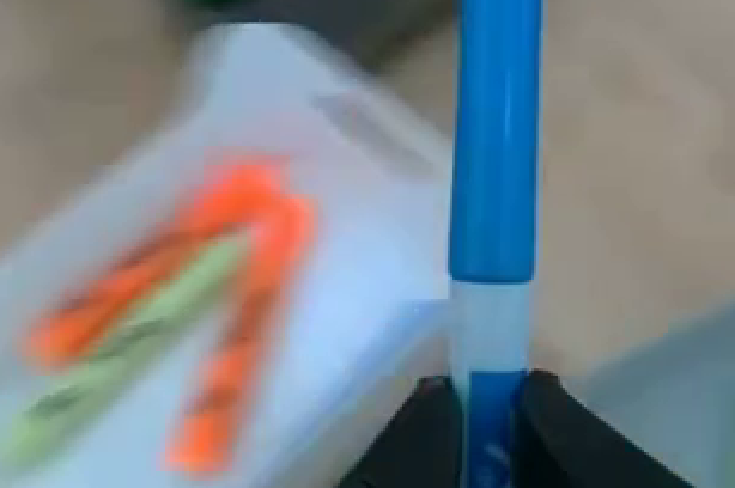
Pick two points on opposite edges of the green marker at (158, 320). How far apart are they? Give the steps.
True span ≈ 12.1 cm
Opposite edges: (4, 464), (243, 242)
Span in the image = √((243 − 4)² + (464 − 242)²) = 326 px
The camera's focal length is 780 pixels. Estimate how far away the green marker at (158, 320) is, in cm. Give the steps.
Depth = focal length × true span / span in the image = 780 × 12.1 / 326 = 29.0 cm
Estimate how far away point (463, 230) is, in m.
0.088
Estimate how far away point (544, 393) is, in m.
0.097
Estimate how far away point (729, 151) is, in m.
0.336
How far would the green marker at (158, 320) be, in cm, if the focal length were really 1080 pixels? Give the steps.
Depth = focal length × true span / span in the image = 1080 × 12.1 / 326 = 40.1 cm
